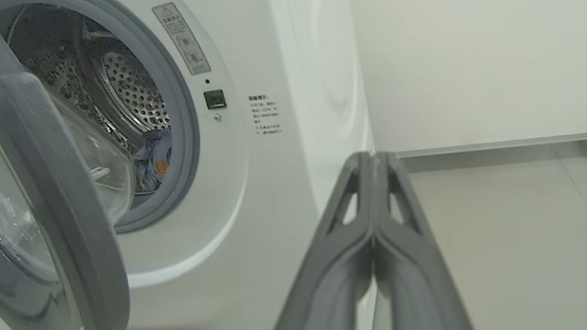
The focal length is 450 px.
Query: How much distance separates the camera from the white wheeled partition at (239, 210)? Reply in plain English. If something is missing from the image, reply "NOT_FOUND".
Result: NOT_FOUND
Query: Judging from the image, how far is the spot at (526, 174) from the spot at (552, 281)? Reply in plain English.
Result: A straight line from the spot at (526, 174) to the spot at (552, 281) would be 42.0 cm long.
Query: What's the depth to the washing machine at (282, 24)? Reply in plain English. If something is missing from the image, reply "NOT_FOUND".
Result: Seen from the camera, the washing machine at (282, 24) lies at a depth of 47.0 cm.
